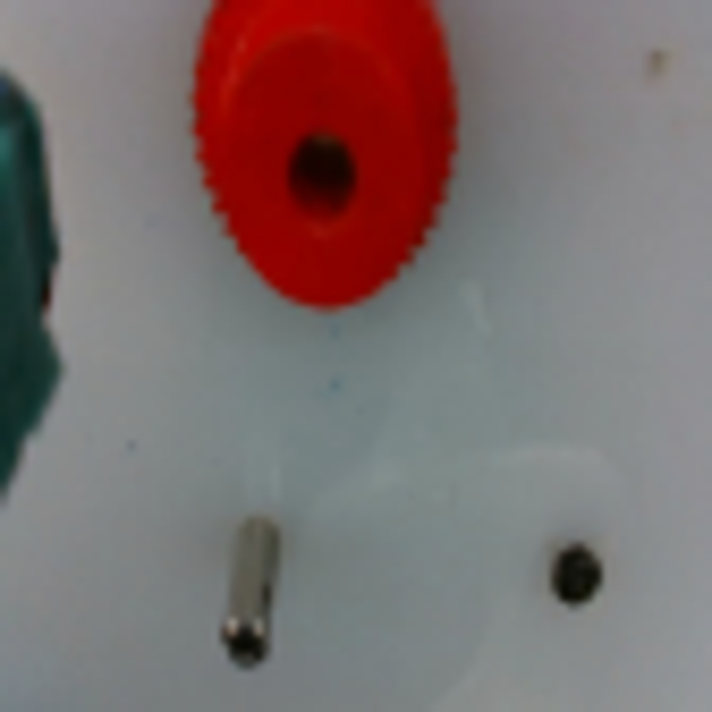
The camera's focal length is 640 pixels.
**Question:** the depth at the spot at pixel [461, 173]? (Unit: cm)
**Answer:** It's 22.8 centimetres away.

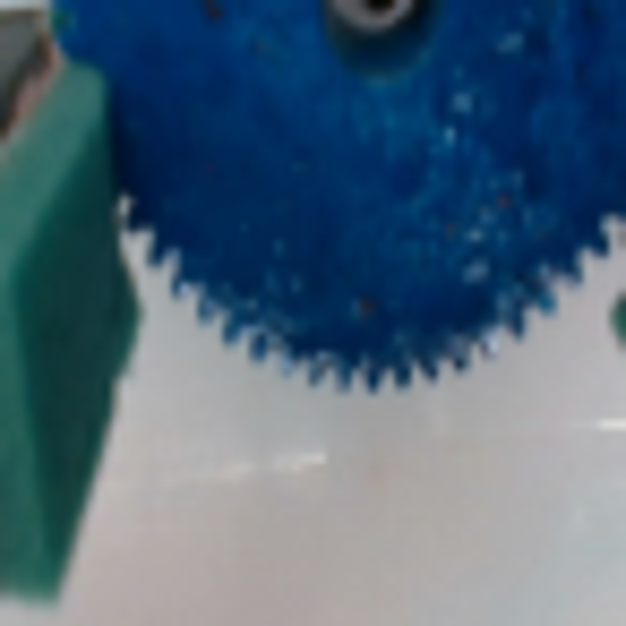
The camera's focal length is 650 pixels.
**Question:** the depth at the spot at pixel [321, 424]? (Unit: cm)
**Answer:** It's 31.1 centimetres away.

